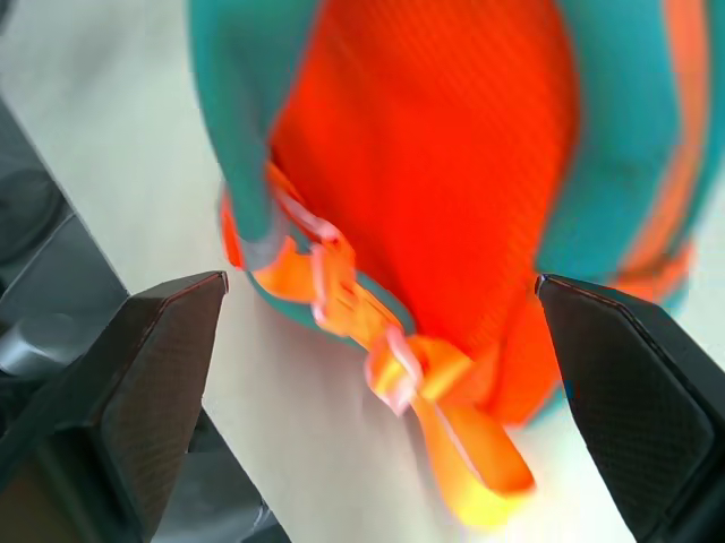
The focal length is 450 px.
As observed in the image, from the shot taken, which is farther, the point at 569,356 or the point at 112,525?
the point at 569,356

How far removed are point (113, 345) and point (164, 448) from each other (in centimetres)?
1.9

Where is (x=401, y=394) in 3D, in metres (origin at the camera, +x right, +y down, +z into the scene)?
(0.015, 0.040, 0.144)

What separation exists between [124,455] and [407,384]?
0.320 feet

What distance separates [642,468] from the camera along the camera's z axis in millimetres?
65

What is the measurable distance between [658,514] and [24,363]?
525 millimetres

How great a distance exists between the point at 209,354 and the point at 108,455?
0.038 m

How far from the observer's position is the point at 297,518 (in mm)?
208

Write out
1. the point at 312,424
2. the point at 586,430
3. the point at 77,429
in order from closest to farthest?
the point at 77,429, the point at 586,430, the point at 312,424

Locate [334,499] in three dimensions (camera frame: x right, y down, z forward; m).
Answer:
(-0.010, 0.106, 0.206)

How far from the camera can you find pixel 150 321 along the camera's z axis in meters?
0.070

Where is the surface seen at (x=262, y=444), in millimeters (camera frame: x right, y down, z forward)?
(-48, 89, 228)

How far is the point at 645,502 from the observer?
65 mm

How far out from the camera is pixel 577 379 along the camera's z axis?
8.4 centimetres

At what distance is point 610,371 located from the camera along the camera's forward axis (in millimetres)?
74

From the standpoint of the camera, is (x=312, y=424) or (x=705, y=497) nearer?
(x=705, y=497)

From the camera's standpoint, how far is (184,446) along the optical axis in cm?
8.1

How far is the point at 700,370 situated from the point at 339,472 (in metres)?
0.178

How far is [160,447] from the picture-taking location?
0.070 meters

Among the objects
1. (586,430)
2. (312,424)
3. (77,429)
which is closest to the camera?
(77,429)

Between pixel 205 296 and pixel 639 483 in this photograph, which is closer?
pixel 639 483

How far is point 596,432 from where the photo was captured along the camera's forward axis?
80 mm
